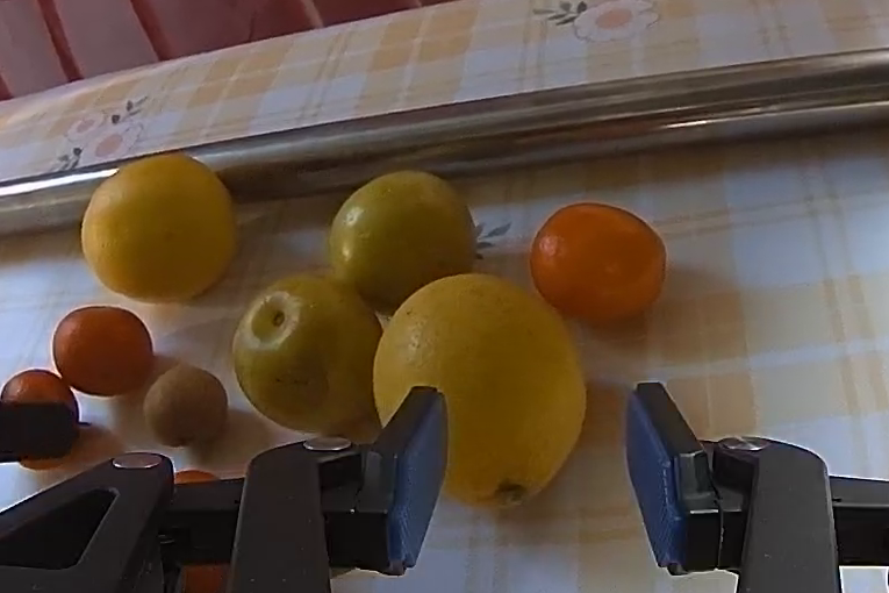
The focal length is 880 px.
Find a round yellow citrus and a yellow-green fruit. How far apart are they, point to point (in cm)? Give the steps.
Round yellow citrus: at (157, 224), depth: about 29.4 cm
Yellow-green fruit: at (487, 341), depth: about 20.9 cm
Offset across the image: about 12.7 cm
Depth offset = 29.4 - 20.9 = 8.5 cm
Distance = sqrt(offset across the image^2 + depth offset^2) = sqrt(12.7^2 + 8.5^2) = 15.3 cm
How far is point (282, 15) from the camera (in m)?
0.79
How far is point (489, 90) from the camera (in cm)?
37.3
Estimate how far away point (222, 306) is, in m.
0.32
